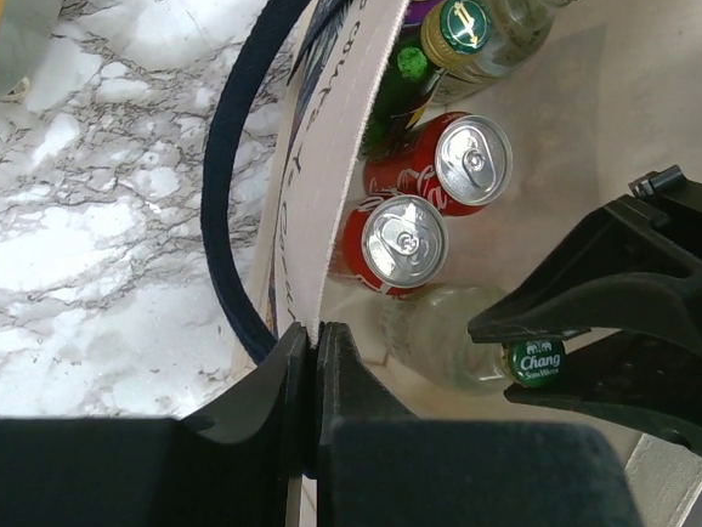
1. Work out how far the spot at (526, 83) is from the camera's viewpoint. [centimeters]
around 33 cm
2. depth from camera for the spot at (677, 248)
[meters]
around 0.14 m
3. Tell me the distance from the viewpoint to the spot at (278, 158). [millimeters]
around 357 mm
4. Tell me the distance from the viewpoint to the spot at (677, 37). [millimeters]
around 233 mm
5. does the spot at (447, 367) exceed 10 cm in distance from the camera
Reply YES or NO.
YES
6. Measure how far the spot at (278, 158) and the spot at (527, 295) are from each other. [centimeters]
around 22 cm
